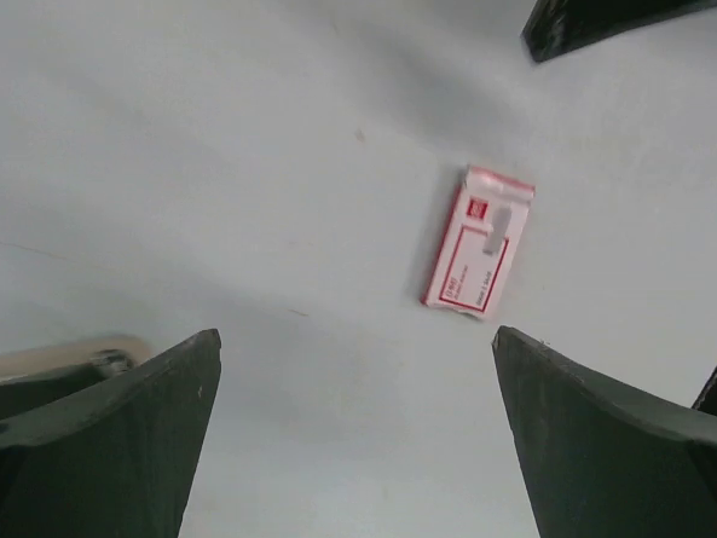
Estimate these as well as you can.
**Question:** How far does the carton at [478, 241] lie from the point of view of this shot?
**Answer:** ~257 millimeters

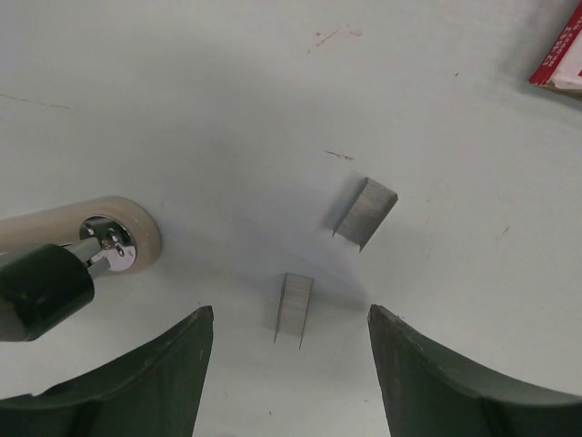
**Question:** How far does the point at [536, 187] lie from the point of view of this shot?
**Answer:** ~121 millimeters

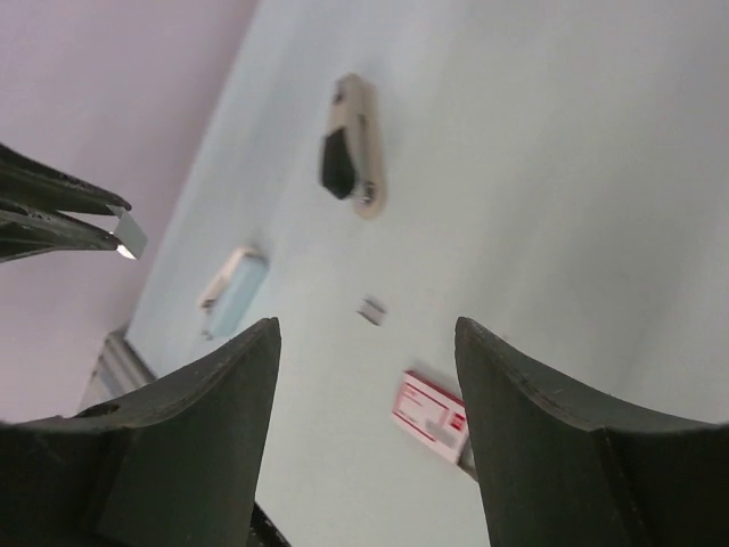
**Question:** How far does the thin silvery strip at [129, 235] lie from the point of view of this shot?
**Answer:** ~202 millimeters

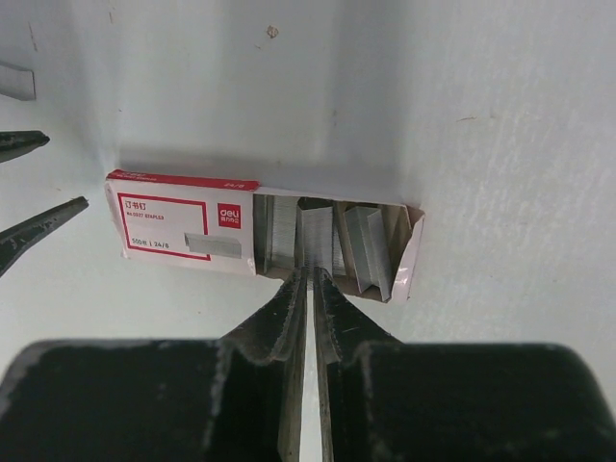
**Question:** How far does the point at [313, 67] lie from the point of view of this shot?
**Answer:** ~127 millimeters

